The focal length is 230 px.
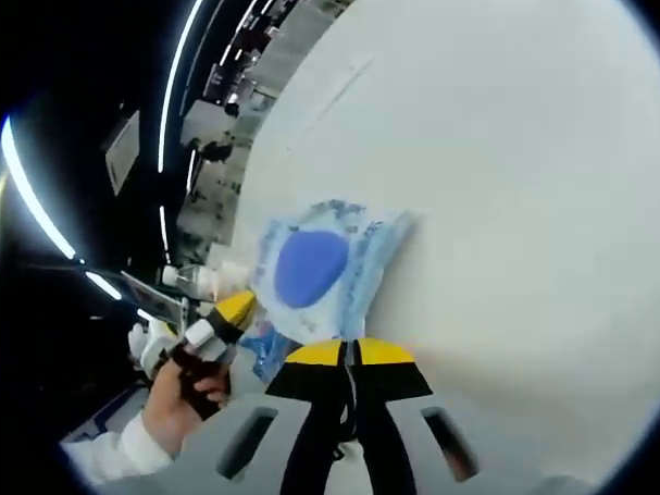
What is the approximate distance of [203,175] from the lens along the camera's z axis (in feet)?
13.377

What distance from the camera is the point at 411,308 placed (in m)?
0.133

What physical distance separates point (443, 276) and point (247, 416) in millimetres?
116

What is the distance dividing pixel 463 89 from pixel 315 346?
0.625 ft

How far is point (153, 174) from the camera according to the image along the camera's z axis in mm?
3516

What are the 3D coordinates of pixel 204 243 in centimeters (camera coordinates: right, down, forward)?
(-286.8, -6.9, 470.8)

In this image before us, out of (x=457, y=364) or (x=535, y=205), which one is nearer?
(x=535, y=205)

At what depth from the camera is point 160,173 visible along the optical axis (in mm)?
3617

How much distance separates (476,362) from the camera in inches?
3.47

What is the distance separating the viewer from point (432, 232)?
13.0 cm

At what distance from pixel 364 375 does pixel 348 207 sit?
14.5cm

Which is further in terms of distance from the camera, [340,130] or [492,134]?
[340,130]

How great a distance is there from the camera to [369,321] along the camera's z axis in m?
0.161

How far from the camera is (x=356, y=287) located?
5.36 inches

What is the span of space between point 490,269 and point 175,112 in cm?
533.0

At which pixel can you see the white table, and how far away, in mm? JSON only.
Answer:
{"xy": [506, 155], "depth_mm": 91}

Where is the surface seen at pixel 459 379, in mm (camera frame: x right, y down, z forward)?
(67, 71, 93)

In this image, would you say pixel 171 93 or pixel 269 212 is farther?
pixel 171 93
